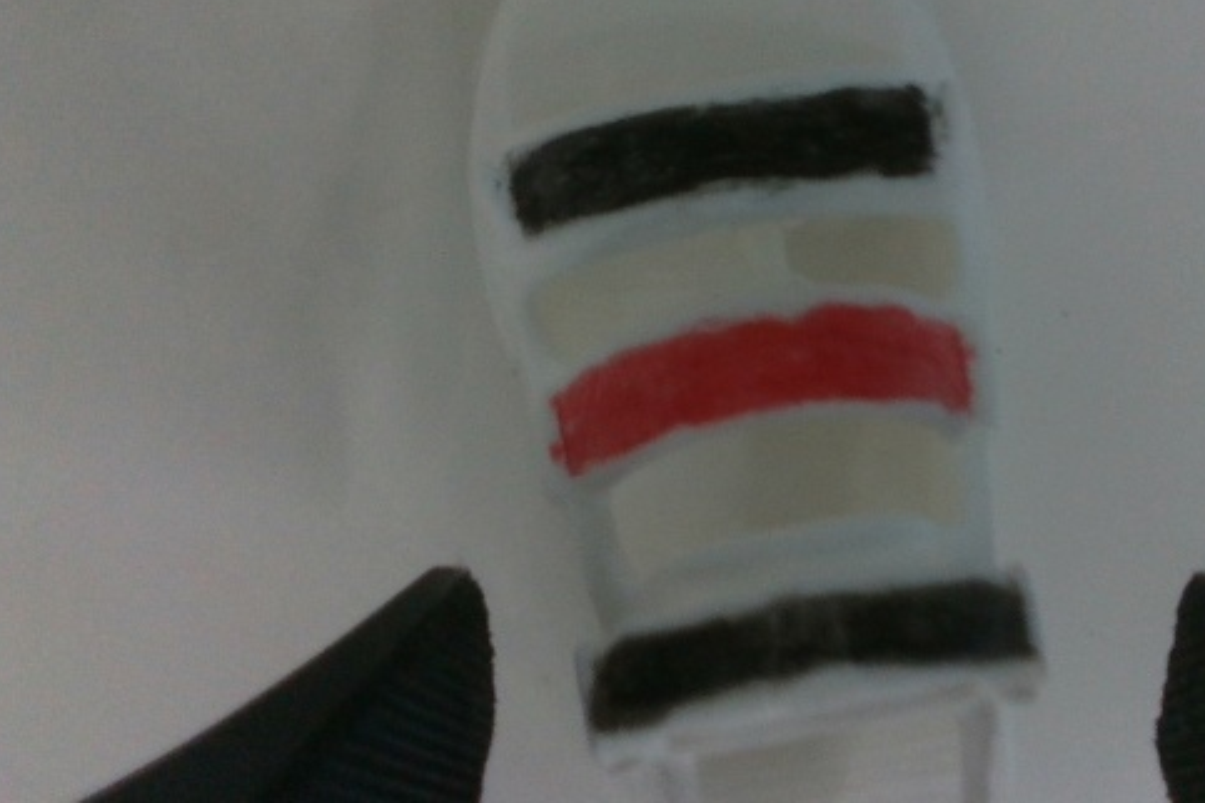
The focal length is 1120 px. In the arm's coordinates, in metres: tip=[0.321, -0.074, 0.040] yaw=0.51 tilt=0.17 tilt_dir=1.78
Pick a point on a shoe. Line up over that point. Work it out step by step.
Shoe: at (749, 380)
Spot straight below the gripper: (821, 664)
Gap right in the image ≈ -0.008 m
Gap up in the image ≈ 0.033 m
Image right, in the arm's axes = (cos(yaw), sin(yaw)) = (cos(0.51), sin(0.51)) = (0.873, 0.488)
Image up, in the arm's axes = (-sin(yaw), cos(yaw)) = (-0.488, 0.873)
Move = gap right × image right + gap up × image up = -0.008 × (0.873, 0.488) + 0.033 × (-0.488, 0.873) = (-0.023, 0.025) m
Target = tip + move = (0.321, -0.074) + (-0.023, 0.025) = (0.298, -0.049) m
Distance to move = √((-0.023)² + 0.025²) = 0.034 m
Lined up before the move (within 0.02 m)? 0.034 ≥ 0.02, so no
